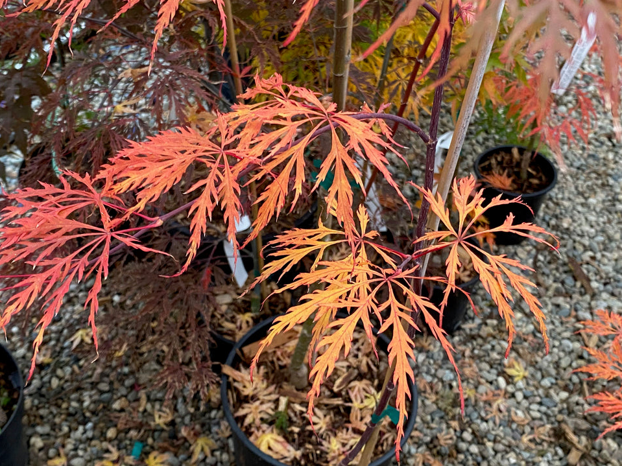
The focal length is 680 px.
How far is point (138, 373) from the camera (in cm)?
123.0
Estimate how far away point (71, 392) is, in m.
1.206
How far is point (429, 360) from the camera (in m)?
1.276
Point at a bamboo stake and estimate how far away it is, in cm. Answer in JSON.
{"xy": [237, 87], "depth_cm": 94.6}
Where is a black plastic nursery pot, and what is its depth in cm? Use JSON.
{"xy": [526, 198], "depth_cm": 141.5}
